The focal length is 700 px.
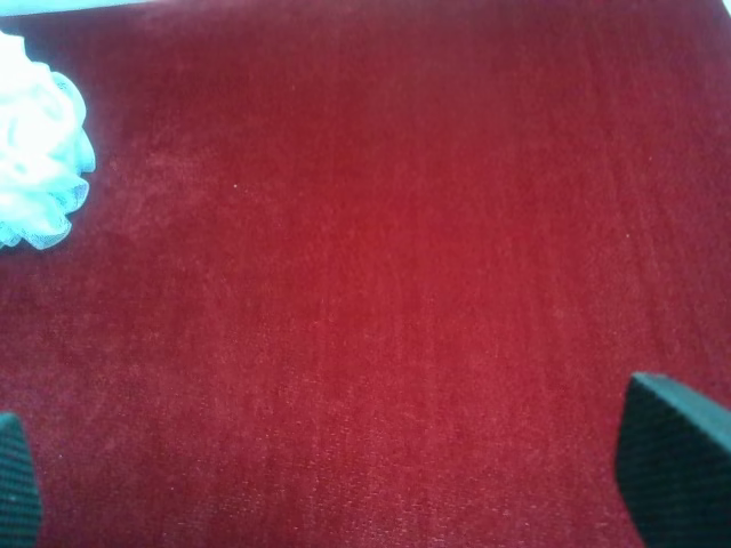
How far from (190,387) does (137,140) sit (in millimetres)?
204

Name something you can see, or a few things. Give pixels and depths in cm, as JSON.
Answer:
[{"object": "sponge", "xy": [35, 159], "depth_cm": 41.3}]

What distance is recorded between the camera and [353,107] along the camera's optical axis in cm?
50.9

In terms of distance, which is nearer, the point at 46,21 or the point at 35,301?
the point at 35,301

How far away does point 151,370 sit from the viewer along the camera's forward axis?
401 millimetres

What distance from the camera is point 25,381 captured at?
15.80 inches

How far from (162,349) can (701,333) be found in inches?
12.06

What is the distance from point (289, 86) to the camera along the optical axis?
52.6 cm

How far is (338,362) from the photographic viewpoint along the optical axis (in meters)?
0.398

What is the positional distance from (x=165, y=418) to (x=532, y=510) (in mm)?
199

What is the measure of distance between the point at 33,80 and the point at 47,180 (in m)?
0.066

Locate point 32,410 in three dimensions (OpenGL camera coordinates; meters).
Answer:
(-0.188, -0.068, -0.391)

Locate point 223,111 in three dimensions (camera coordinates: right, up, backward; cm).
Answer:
(-10.9, 12.9, -51.5)

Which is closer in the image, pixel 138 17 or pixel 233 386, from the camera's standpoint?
pixel 233 386

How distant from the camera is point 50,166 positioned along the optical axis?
16.45 inches

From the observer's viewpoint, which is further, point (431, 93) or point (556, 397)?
point (431, 93)

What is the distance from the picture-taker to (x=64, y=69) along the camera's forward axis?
1.802 ft

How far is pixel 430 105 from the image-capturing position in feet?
1.663
